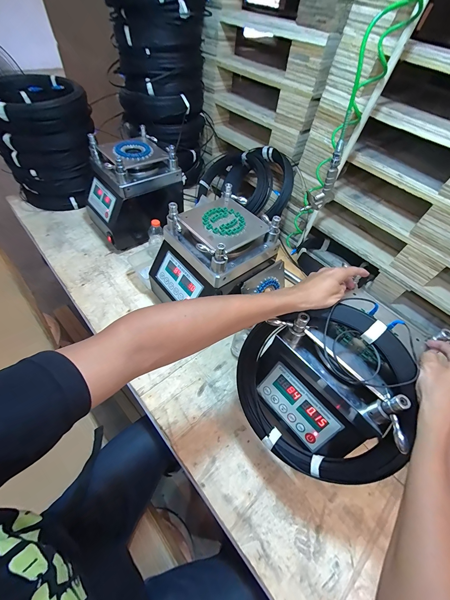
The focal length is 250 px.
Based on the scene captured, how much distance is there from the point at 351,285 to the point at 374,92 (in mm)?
513

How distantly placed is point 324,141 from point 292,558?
107.9 cm

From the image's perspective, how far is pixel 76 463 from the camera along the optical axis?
623mm

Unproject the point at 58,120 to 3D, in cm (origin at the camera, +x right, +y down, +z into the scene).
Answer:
(-49.4, -53.2, 73.8)

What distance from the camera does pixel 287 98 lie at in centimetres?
84.6

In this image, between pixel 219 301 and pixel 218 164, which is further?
pixel 218 164

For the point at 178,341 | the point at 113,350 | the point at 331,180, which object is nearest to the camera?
the point at 113,350

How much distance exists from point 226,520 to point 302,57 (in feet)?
4.002

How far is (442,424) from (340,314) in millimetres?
179

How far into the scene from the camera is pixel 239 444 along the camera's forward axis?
556mm

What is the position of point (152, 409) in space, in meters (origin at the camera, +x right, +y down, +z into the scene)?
(-0.171, 0.257, 0.584)

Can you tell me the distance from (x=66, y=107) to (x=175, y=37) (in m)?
0.430

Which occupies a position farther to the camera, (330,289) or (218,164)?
(218,164)

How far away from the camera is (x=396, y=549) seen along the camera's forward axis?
9.70 inches

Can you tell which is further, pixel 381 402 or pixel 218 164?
pixel 218 164

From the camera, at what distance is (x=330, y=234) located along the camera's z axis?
3.119ft

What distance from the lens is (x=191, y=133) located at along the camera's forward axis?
103.5 cm

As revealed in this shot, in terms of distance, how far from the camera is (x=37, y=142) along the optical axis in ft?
2.474

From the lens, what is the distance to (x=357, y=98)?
0.703m

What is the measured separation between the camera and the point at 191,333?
305 mm

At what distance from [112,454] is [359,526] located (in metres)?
0.538

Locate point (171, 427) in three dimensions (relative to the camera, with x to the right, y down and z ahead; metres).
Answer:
(-0.123, 0.290, 0.566)

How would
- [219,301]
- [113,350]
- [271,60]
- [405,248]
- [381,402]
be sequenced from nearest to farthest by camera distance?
[113,350] < [219,301] < [381,402] < [405,248] < [271,60]
